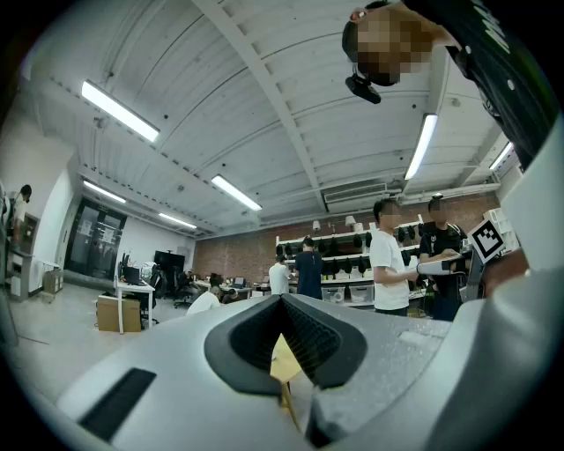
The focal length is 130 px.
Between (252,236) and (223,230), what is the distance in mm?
1437

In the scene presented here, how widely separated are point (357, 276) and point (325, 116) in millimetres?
2587

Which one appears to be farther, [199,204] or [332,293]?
[199,204]

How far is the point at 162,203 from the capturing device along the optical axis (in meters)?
3.13

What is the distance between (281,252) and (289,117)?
94.47 inches

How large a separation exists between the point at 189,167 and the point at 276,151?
1.64 meters

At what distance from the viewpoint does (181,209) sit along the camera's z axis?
139.21 inches

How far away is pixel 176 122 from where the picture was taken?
49.57 inches

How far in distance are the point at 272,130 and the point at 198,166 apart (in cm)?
148.8

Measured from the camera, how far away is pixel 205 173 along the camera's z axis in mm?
2298

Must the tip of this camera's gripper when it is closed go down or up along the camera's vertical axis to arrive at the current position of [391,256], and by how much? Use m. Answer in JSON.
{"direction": "down", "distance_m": 0.193}

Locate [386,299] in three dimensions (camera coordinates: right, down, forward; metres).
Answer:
(0.824, 0.580, 0.816)

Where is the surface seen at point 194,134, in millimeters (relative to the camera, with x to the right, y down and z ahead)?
(-1260, -1318, 1498)

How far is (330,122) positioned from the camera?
1462mm

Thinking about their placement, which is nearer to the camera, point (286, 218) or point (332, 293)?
point (332, 293)

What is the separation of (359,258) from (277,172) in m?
2.21

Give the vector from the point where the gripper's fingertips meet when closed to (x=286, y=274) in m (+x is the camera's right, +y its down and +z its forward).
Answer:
(0.083, 0.851, 2.278)

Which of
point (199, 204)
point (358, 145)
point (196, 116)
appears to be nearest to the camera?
point (196, 116)

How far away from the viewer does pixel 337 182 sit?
253.4 cm

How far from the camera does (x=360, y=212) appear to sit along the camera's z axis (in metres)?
3.02

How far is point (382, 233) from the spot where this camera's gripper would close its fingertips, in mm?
1207

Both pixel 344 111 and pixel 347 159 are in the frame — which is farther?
pixel 347 159

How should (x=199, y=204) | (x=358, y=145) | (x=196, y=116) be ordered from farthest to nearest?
(x=199, y=204) > (x=358, y=145) > (x=196, y=116)

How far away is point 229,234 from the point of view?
4.66 meters

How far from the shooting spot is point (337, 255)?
8.029ft

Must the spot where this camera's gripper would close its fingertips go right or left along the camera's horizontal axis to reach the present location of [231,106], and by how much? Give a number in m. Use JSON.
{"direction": "left", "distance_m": 0.611}

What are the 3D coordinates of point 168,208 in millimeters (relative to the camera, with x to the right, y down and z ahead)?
(-3474, -534, 3375)
